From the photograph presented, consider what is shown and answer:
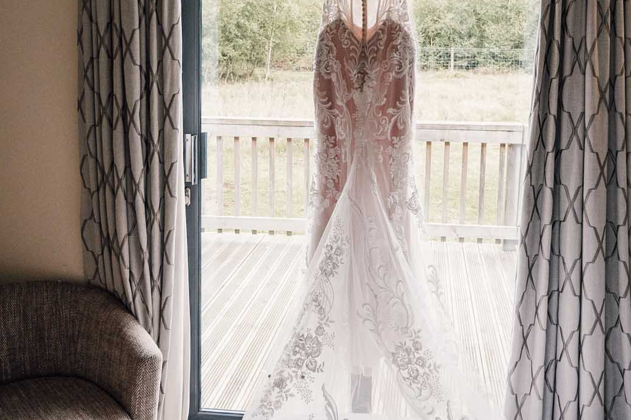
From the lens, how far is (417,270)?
226 centimetres

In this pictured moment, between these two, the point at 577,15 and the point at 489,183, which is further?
the point at 489,183

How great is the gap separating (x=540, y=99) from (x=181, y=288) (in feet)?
5.13

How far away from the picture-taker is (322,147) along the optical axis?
2.32 metres

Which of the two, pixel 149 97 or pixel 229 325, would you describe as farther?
pixel 229 325

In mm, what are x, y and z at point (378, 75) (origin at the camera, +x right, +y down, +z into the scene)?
(179, -379, 2251)

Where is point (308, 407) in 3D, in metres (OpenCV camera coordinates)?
(-0.01, 0.51, 2.12)

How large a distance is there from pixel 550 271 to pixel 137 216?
5.21ft

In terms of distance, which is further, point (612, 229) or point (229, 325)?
point (229, 325)

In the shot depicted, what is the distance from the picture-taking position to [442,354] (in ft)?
6.87

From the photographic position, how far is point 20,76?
3334 millimetres

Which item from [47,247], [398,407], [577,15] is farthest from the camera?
[47,247]

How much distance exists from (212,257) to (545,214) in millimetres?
1530

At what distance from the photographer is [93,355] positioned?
10.2 ft

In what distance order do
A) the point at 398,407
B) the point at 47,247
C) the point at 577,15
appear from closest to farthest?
the point at 398,407 < the point at 577,15 < the point at 47,247

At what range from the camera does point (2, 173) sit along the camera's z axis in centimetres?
341

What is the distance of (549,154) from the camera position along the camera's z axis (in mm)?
2861

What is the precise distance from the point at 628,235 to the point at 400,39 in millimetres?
1208

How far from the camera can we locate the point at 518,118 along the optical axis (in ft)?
10.7

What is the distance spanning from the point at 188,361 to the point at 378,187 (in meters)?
1.56

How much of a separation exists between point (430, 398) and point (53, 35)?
2161 millimetres

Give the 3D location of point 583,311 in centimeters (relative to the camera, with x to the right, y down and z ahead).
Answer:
(98, 37, 291)

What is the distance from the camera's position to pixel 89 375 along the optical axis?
312 centimetres
